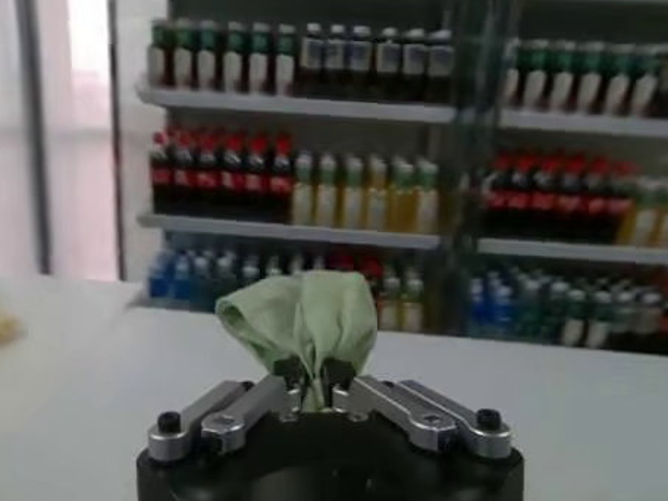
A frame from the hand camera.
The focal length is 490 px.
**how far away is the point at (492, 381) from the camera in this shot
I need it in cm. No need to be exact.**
56 centimetres.

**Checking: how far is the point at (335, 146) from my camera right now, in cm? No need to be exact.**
167 centimetres.

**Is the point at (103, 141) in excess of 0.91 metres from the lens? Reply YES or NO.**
YES.

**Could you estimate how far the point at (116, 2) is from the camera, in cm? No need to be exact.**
119 centimetres.

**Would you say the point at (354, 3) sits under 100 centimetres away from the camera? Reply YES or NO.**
NO.

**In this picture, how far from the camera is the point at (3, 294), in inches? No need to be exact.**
24 inches.

